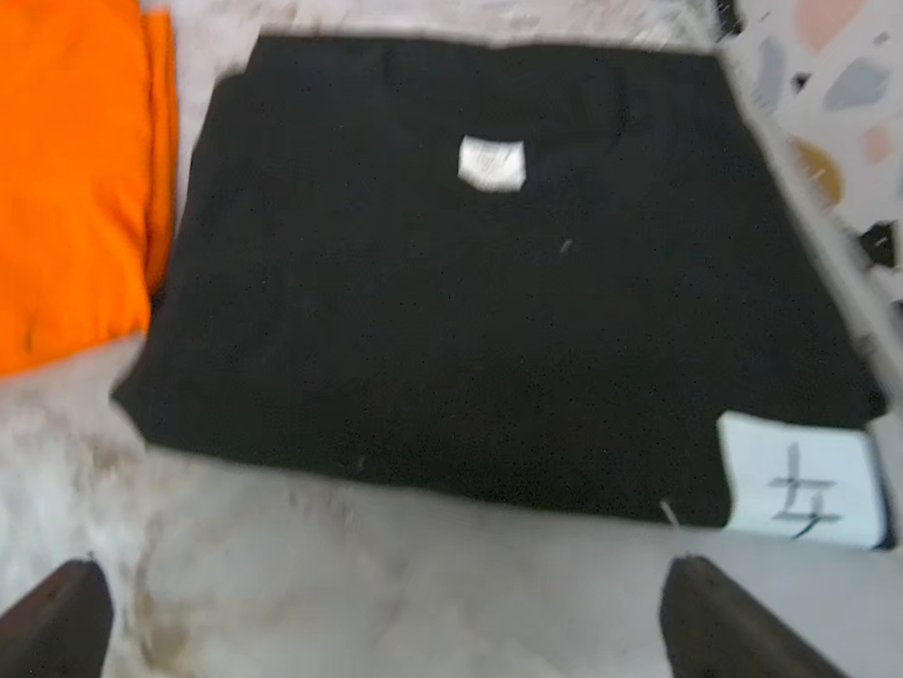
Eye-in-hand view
<question>Determine whether the black t-shirt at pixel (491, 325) is within 2 in of the end-effector fingertips.</question>
<answer>No.</answer>
